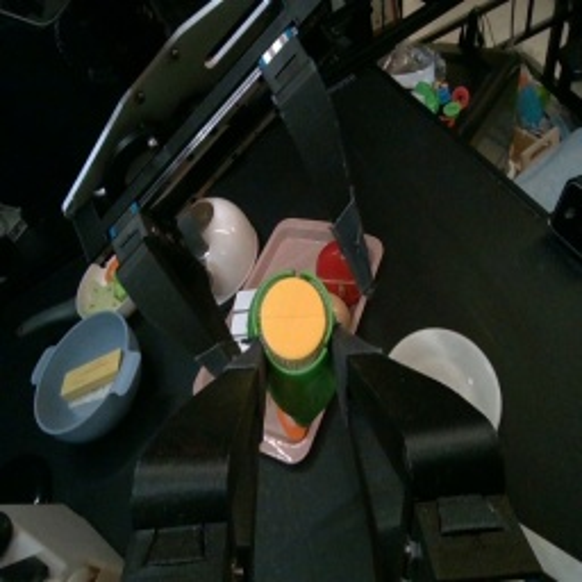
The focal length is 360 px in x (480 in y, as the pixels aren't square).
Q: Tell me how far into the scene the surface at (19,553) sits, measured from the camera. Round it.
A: 23 cm
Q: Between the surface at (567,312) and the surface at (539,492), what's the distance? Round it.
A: 13 cm
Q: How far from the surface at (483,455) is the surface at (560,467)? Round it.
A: 27 cm
